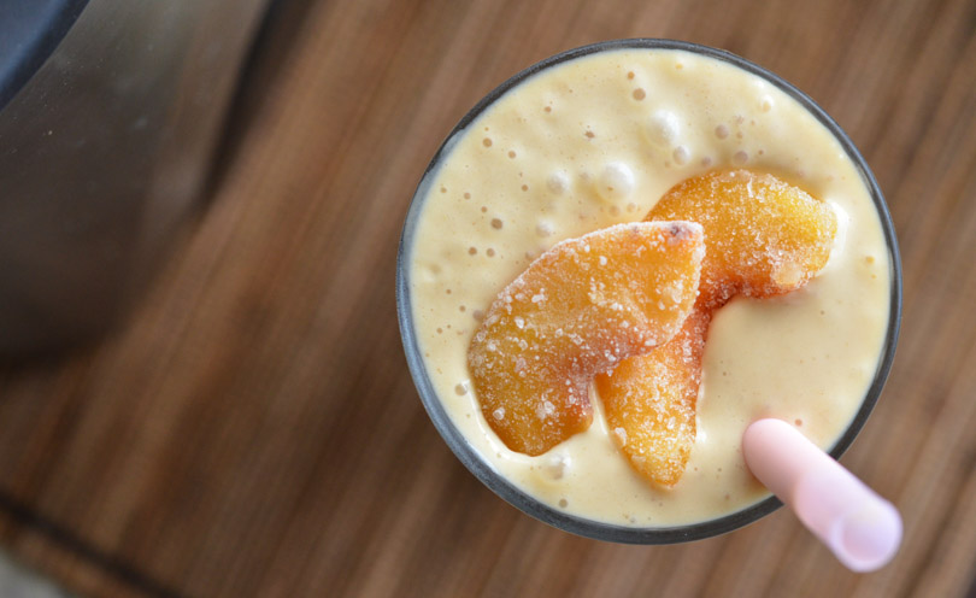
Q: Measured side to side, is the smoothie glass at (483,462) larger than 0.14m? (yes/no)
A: No
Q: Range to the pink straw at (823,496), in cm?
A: About 18.3cm
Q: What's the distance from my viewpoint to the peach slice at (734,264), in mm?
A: About 205mm
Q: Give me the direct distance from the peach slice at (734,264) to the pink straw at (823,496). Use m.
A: About 0.040m
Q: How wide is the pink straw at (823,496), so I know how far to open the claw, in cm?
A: About 1.0cm
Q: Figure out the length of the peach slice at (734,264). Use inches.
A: About 2.0in
